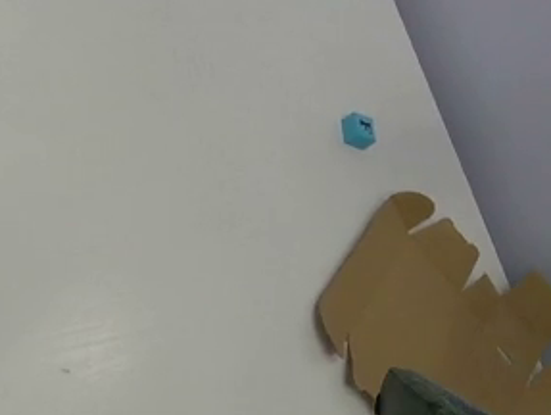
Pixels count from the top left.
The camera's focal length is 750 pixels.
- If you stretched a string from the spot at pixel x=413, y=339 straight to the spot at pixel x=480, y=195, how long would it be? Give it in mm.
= 262
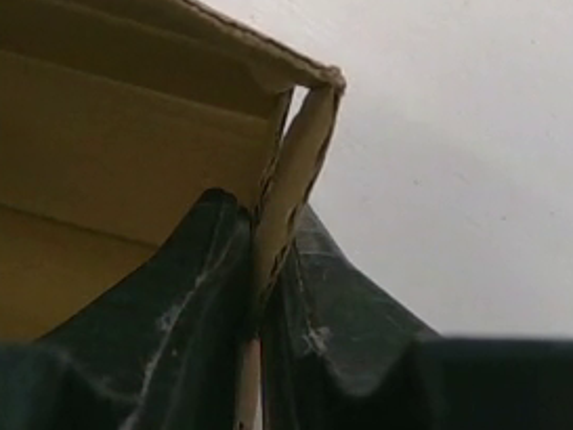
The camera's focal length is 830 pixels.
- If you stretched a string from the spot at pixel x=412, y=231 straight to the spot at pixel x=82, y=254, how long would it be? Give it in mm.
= 99
